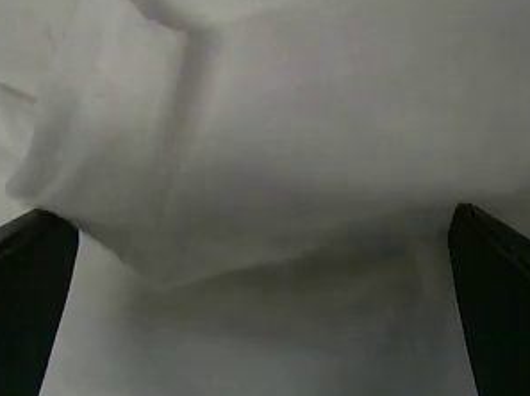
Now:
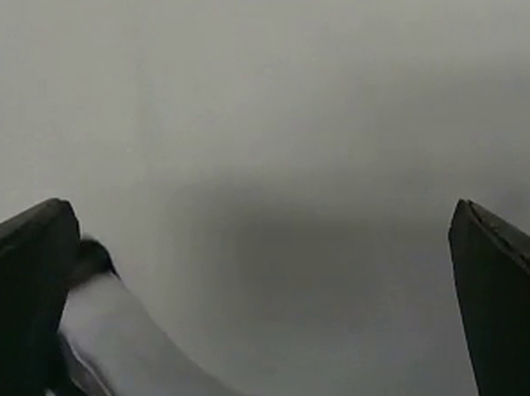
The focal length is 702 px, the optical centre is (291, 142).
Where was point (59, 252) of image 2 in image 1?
on the gripper
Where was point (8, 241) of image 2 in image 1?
on the gripper
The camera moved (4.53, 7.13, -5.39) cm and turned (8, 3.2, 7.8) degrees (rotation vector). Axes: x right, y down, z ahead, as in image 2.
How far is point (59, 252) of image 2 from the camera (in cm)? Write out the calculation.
Same point in image 1: it moves with the camera, so can't triangulate
Depth by eye ≈ 14.1 cm
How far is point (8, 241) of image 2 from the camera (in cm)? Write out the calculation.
Same point in image 1: it moves with the camera, so can't triangulate
Depth by eye ≈ 11.6 cm
